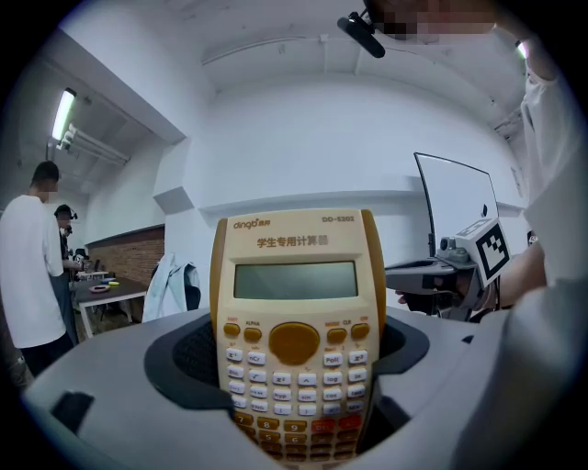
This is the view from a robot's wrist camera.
does the surface at (243,110) sit further than 3 m away from the lens
Options: No | Yes
=> No
From the camera's point of view, how much farther is the surface at (345,179) than the surface at (225,309)?
Options: 0.506 m | 0.813 m
=> 0.813 m
From the camera, how far is the surface at (251,181)?
Options: 0.974 m | 0.457 m
=> 0.974 m
Compute the norm of the vector from the surface at (208,124) to the surface at (388,207).
Options: 3.049 m | 1.951 m
=> 1.951 m
How far does the surface at (251,181) sit from the surface at (243,110)?
Options: 1.243 m | 1.773 m | 0.611 m | 0.872 m
=> 0.872 m
From where the camera stands, is the surface at (339,309) or the surface at (388,207) closer?
Options: the surface at (339,309) | the surface at (388,207)
=> the surface at (339,309)
Does the surface at (208,124) lie beyond 0.5 m of the camera?
Options: Yes | No
=> Yes
